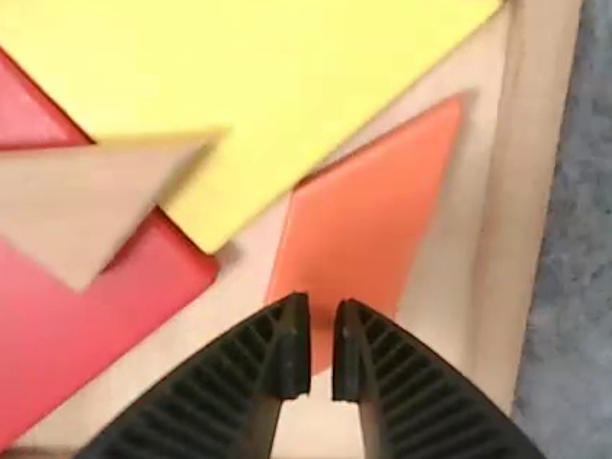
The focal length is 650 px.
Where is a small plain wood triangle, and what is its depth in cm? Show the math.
Position in the image: (64, 205)
Edge pixels: (69, 147), (82, 289)
Apparent size = √((82 − 69)² + (289 − 147)²) = 143 px
True size ≈ 2.6 cm
Depth = focal length × true size / apparent size = 650 × 2.6 / 143 = 11.8 cm
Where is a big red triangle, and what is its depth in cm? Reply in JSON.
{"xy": [18, 301], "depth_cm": 12.4}
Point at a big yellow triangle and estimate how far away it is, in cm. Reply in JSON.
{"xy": [231, 60], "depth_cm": 11.1}
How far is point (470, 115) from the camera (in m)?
0.118
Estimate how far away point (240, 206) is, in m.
0.118
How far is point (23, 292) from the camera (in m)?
0.123
